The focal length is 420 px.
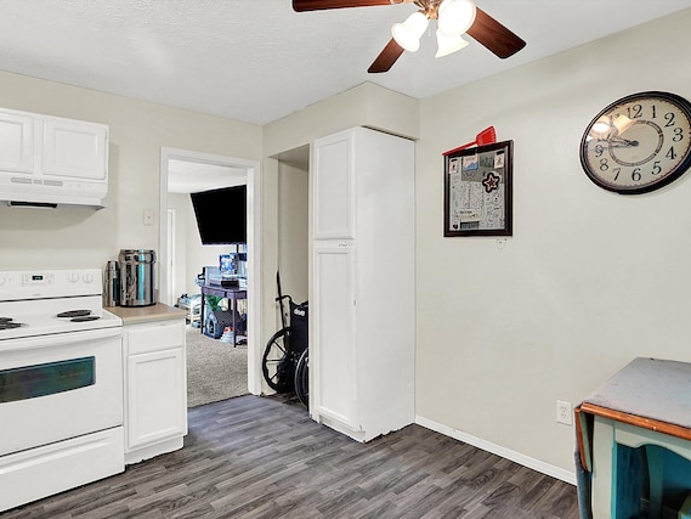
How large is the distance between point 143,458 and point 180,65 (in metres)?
2.44

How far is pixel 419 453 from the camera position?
2.69 metres

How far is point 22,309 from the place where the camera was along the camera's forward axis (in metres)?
2.55

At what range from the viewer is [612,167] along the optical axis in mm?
2170

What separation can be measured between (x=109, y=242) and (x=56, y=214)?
368 millimetres

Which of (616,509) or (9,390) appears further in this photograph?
(9,390)

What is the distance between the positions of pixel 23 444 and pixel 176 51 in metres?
2.25

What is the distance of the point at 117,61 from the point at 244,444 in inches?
100

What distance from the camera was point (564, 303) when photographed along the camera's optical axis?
237 centimetres

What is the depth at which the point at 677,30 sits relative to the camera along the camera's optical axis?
1993 millimetres

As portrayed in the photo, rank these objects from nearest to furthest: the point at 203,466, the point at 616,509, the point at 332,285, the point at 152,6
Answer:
the point at 616,509
the point at 152,6
the point at 203,466
the point at 332,285

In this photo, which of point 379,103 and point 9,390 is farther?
point 379,103

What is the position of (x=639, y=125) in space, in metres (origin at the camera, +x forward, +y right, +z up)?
(2.07, 1.44, 0.66)

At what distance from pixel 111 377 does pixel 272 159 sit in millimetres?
2218

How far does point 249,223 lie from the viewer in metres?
3.76

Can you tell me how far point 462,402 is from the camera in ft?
9.40

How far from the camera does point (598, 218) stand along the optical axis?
2.24 meters

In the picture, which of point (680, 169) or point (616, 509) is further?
point (680, 169)

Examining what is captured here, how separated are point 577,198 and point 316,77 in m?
1.74

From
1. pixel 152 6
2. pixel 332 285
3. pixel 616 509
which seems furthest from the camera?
pixel 332 285

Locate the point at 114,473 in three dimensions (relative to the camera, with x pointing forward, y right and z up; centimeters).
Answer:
(239, -134, -124)

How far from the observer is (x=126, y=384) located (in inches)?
98.1

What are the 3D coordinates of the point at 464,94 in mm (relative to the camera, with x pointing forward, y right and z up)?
(2836, 804, 1118)
